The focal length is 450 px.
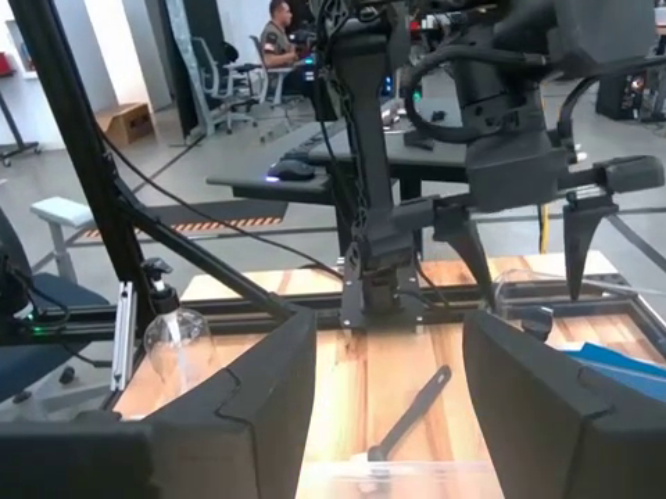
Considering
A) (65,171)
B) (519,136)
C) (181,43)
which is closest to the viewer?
(519,136)

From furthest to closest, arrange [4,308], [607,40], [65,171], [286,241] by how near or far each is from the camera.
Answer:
[65,171] → [286,241] → [4,308] → [607,40]

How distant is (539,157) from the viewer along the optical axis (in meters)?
0.266

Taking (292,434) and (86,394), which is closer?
(292,434)

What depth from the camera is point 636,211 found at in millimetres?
2660

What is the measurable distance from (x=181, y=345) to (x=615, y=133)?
445.9cm

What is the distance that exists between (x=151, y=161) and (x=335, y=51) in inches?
186.53

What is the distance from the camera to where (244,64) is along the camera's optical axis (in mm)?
5616

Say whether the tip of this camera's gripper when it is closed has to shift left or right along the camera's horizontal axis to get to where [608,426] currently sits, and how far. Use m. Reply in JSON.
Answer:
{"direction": "right", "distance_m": 0.020}

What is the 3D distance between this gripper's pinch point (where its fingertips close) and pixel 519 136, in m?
0.231

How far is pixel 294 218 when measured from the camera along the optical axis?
3.192 meters

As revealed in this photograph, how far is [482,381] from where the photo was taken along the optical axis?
9.1cm

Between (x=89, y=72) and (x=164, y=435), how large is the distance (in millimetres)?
6499

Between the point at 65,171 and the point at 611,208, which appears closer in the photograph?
the point at 611,208

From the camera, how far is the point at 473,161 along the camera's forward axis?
29.9cm

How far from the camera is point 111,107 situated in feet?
18.738

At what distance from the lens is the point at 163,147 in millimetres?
5218

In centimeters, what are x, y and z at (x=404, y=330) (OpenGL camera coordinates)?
(10.7, -12.1, -66.6)

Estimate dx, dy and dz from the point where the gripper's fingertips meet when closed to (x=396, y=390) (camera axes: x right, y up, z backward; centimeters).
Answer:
(6.6, -16.1, -45.9)

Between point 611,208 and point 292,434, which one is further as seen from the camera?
point 611,208

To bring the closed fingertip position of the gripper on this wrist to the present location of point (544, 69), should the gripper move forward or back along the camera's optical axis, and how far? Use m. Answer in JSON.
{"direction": "forward", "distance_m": 0.157}

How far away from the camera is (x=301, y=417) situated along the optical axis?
0.084 metres

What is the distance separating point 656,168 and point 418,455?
0.363 m

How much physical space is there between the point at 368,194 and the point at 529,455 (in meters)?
0.529

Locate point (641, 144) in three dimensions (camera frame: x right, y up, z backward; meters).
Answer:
(2.566, 0.871, -3.592)

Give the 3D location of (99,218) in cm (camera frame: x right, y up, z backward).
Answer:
(-31.5, 4.2, -61.6)

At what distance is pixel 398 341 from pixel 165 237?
36.1 cm
